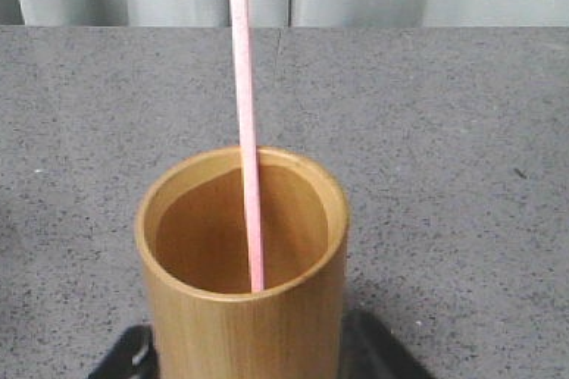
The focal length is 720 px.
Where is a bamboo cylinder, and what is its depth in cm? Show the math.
Location: (250, 360)
Opposite edges: (152, 314), (340, 314)
Span in pixels = 340 − 152 = 188 px
Physical span ≈ 7.1 cm
Depth = focal length × physical span ÷ span in pixels = 720 × 7.1 ÷ 188 = 27.2 cm
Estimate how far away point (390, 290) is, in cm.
40.5
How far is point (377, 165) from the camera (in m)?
0.487
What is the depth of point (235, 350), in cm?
25.4
